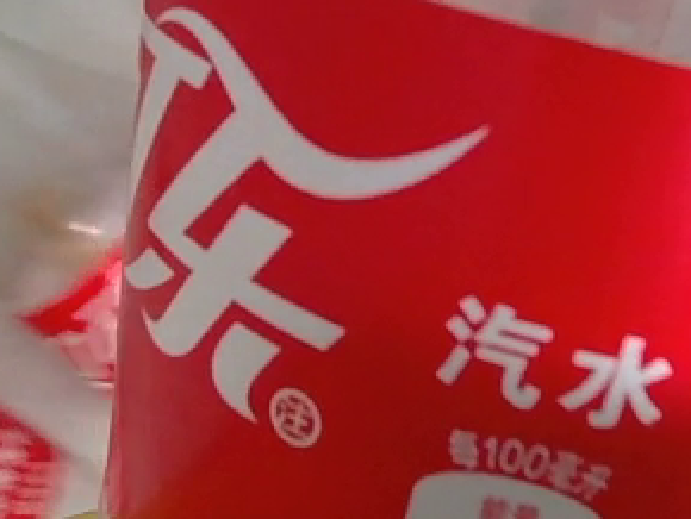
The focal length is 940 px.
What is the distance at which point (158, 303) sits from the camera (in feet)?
0.21

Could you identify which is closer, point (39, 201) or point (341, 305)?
point (341, 305)

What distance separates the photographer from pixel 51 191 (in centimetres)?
26.4

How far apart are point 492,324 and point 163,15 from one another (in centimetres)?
2.9

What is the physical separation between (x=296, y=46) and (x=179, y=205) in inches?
0.56

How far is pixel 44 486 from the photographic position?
0.653 feet

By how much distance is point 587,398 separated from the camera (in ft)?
0.17

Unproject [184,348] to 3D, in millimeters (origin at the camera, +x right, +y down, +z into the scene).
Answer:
(-10, 6, 63)

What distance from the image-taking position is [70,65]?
0.890 ft

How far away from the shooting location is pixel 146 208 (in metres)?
0.07

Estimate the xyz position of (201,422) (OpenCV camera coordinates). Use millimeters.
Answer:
(-9, 11, 63)

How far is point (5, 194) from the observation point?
0.26 m

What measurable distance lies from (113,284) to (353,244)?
6.62 inches

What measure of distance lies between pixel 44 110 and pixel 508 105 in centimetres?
23.8

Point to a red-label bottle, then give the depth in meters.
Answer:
[468, 424], 0.053 meters

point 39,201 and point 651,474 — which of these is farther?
point 39,201

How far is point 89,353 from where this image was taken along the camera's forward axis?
8.82 inches
